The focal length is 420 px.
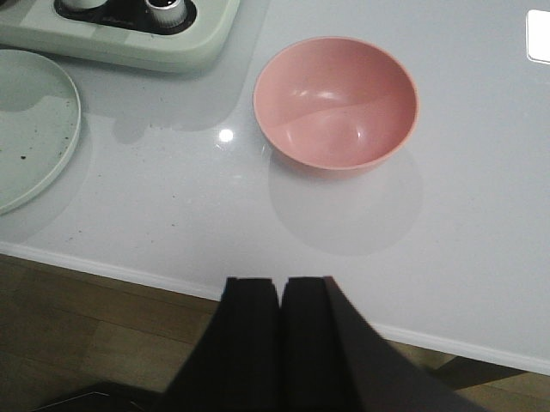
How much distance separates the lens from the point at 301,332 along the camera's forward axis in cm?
8.9

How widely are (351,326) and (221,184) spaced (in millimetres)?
307

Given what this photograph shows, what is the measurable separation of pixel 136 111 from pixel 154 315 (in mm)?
794

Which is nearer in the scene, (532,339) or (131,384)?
(532,339)

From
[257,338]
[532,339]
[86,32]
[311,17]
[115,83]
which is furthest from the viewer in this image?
[311,17]

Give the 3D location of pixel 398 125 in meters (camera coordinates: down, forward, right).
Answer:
(-0.060, 0.364, 0.108)

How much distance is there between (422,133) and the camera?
402 millimetres

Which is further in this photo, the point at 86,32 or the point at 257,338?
the point at 86,32

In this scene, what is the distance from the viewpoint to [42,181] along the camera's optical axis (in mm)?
356

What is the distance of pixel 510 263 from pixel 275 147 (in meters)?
0.214

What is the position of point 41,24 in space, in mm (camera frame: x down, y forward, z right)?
(-156, 387, -209)

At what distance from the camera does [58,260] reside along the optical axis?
0.354m

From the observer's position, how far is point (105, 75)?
0.435 metres

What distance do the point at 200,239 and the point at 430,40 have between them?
31.9 cm

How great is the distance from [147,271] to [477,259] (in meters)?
0.271

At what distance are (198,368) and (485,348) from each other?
312 mm

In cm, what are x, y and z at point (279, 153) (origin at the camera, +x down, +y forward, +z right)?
(-3.5, 34.1, 0.6)

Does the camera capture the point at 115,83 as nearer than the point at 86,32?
No

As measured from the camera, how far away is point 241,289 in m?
0.102

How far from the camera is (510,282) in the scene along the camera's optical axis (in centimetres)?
34.1

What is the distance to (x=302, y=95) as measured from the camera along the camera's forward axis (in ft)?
1.313

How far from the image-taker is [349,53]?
389 millimetres

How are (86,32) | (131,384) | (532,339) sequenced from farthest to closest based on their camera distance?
(131,384), (86,32), (532,339)
